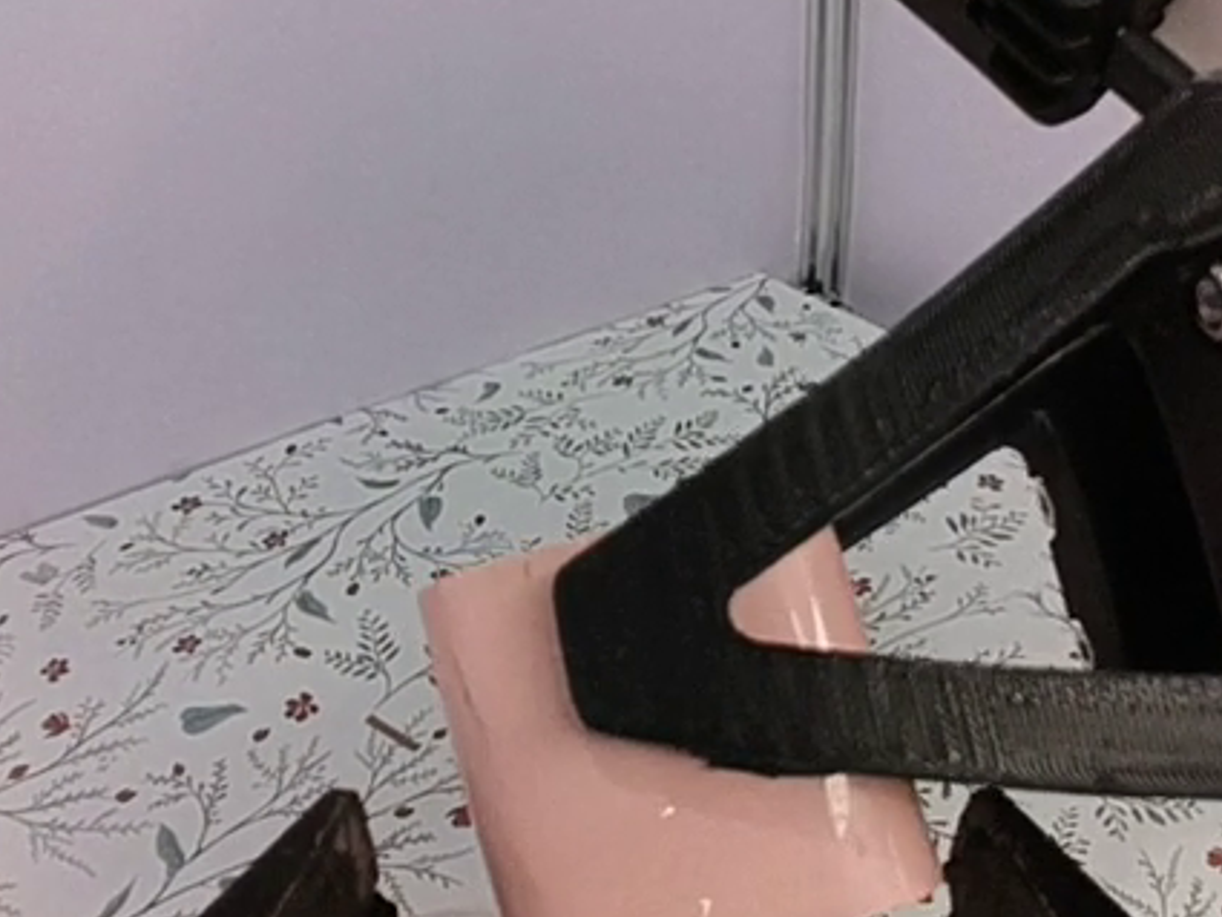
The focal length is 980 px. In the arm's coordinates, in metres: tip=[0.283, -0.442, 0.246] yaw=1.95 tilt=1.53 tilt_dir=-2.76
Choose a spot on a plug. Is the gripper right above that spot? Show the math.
Plug: at (613, 820)
Spot straight below the gripper: (665, 852)
Error right in the image ≈ -0.005 m
Error up in the image ≈ -0.007 m (measured in the arm's xy plane; from this camera angle, the point appears above the landing spot)
Image right, in the arm's axes = (cos(yaw), sin(yaw)) = (cos(1.95), sin(1.95)) = (-0.370, 0.929)
Image up, in the arm's axes = (-sin(yaw), cos(yaw)) = (-0.929, -0.370)
Move = error right × image right + error up × image up = -0.005 × (-0.370, 0.929) + (-0.007) × (-0.929, -0.370) = (0.008, -0.002) m
New position = tip + move = (0.283, -0.442) + (0.008, -0.002) = (0.291, -0.444) m
Length of the move = √(0.008² + (-0.002)²) = 0.008 m
Lined up (within 0.02 m)? 0.008 < 0.02, so yes
